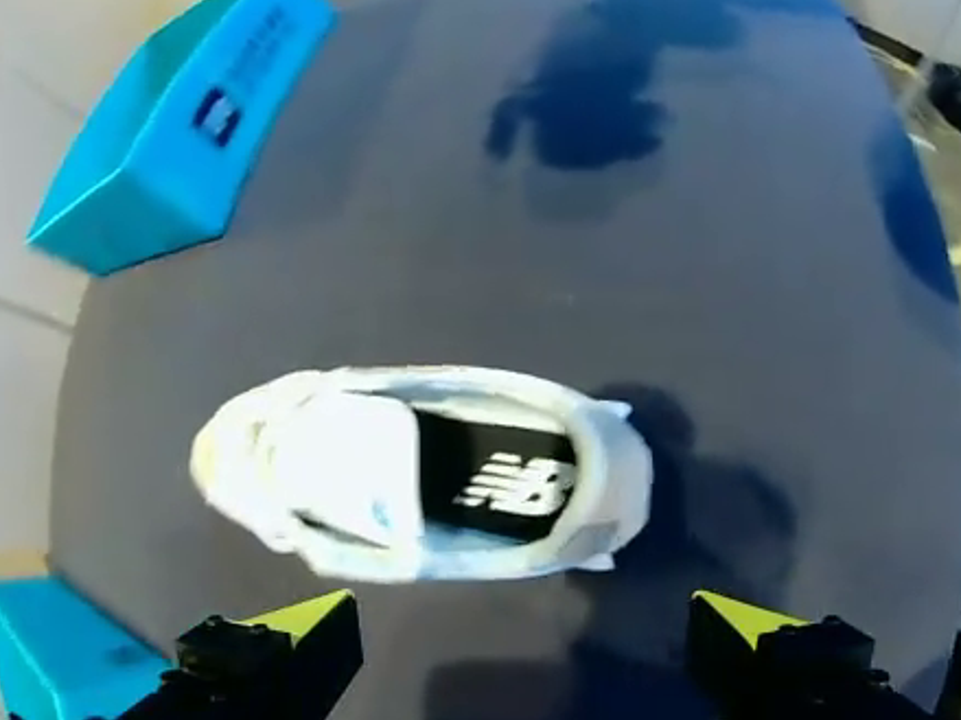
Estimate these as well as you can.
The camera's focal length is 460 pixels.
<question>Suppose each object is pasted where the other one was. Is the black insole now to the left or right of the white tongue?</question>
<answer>left</answer>
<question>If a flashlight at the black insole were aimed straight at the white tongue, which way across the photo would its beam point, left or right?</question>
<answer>left</answer>
